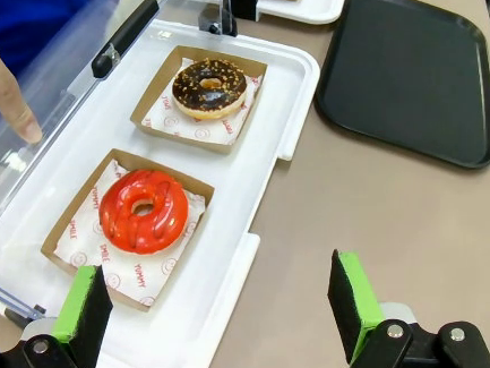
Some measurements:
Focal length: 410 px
Suppose the photo is turned upside down. Does the chocolate donut at 207,88 end up nearer the top than the red glazed donut at 143,234? -> no
Does moving the black tray at 406,77 to the image centre require increasing its x-coordinate? -> no
